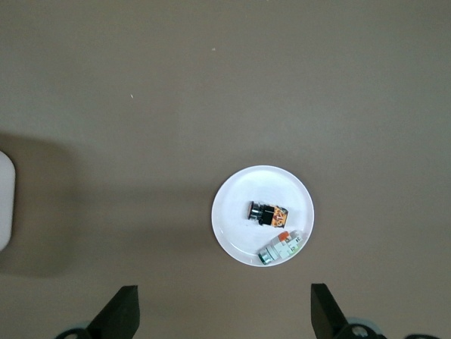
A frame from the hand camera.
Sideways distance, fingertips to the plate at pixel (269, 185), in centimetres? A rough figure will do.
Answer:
Right: 6 cm.
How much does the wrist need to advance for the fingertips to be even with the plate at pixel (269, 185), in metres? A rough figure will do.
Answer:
0.37 m.
